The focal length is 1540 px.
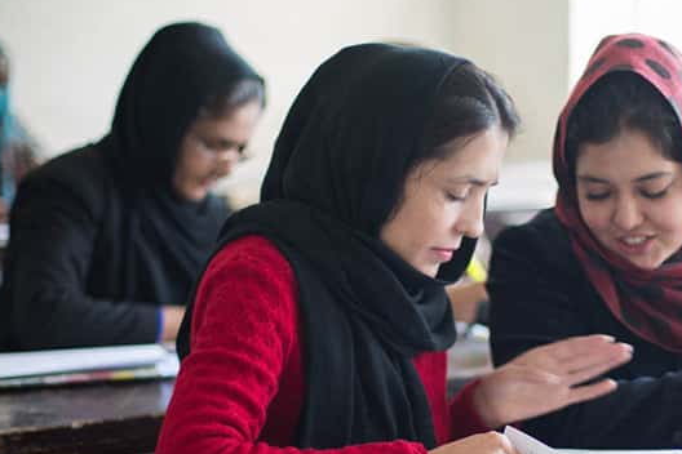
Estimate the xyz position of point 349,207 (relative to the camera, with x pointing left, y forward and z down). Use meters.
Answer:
(-0.01, 1.60, -0.02)

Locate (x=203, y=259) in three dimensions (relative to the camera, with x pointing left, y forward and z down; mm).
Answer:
(266, 3022, 64)

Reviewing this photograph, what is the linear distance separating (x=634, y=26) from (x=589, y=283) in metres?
4.75

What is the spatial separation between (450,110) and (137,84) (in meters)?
1.51

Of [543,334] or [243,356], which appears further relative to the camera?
[543,334]

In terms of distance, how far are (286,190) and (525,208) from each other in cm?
362

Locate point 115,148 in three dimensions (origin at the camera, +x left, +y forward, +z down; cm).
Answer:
(43, 300, -15)

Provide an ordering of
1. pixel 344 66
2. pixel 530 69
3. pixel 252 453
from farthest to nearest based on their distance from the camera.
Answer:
pixel 530 69 → pixel 344 66 → pixel 252 453

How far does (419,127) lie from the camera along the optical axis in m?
1.56

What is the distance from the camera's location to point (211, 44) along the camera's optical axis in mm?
2950

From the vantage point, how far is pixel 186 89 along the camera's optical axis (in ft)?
9.59

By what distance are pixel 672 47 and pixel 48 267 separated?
134 centimetres

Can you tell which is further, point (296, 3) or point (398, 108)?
point (296, 3)

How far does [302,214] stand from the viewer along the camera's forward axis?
159cm

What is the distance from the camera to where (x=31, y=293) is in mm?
2788

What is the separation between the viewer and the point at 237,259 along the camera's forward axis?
1.52 meters

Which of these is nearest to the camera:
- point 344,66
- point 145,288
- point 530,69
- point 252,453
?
point 252,453

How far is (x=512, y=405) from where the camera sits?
1665 mm

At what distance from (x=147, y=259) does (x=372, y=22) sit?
4738 mm

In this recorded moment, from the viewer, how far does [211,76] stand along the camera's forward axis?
9.54 feet

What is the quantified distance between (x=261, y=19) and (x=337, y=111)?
19.1 ft

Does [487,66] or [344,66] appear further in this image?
[487,66]

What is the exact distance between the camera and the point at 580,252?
6.28 feet
